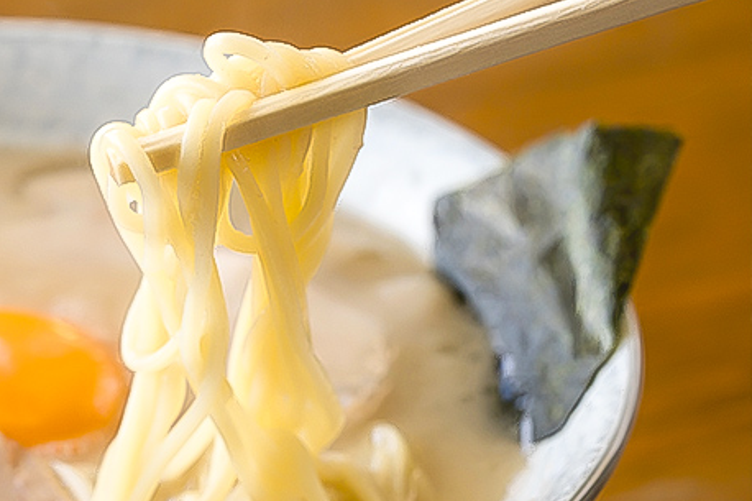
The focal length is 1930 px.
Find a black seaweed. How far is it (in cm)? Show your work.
Pixel: (554, 257)
Edges: (508, 398), (596, 128)
Apparent size = √((596 - 508)² + (398 - 128)²) = 284 px
Physical size ≈ 4.4 cm
Distance from the camera = focal length × physical size / apparent size = 1930 × 4.4 / 284 = 29.9 cm
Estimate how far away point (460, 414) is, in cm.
29.3
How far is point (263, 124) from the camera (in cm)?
23.9
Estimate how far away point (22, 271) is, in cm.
32.3
